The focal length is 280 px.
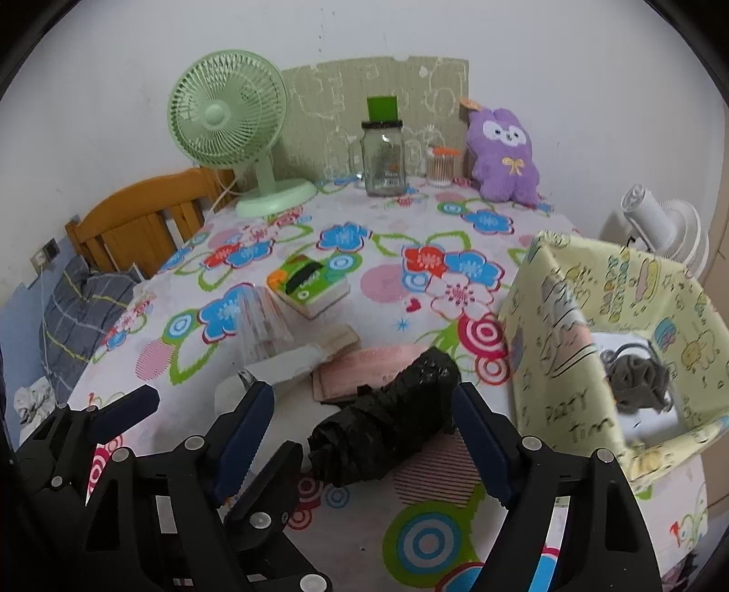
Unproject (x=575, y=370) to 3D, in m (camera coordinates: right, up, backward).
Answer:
(0.092, -0.025, -0.094)

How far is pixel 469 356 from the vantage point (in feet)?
0.697

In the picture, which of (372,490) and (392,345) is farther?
(392,345)

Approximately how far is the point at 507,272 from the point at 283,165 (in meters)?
0.546

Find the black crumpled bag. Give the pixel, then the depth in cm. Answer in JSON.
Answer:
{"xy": [387, 424], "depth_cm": 14.3}

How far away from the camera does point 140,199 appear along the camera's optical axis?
597mm

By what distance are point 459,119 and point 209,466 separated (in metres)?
0.654

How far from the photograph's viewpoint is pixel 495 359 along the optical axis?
208mm

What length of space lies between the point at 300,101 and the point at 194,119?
260mm

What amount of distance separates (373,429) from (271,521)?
82 mm

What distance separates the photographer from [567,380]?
0.326ft

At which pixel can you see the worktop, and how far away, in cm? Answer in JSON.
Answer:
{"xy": [410, 538], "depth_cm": 12.1}

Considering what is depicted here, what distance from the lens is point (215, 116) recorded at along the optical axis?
0.302 meters

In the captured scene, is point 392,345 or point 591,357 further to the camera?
point 392,345

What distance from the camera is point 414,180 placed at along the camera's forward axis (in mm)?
539

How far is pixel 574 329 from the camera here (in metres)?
0.101

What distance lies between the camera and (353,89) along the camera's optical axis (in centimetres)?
44.7

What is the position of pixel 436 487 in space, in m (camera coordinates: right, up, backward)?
(0.045, -0.107, -0.143)

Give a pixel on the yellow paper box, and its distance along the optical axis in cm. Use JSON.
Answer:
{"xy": [561, 364], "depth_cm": 10.7}
